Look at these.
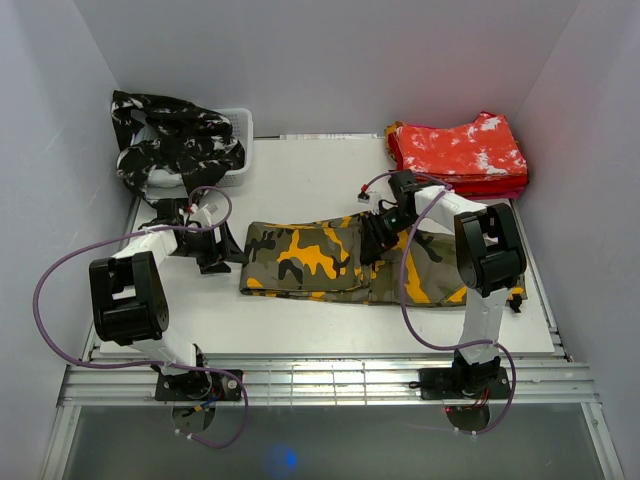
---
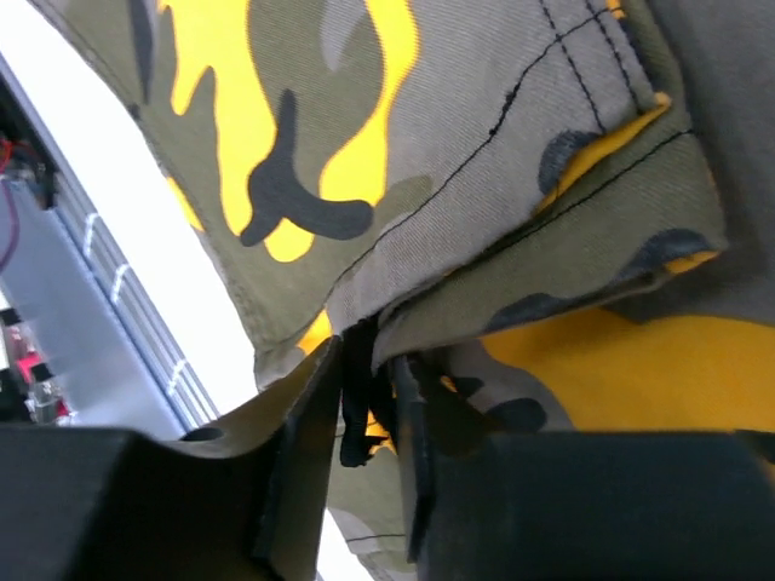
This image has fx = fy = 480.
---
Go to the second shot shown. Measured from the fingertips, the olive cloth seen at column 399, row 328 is 0.020 m away.
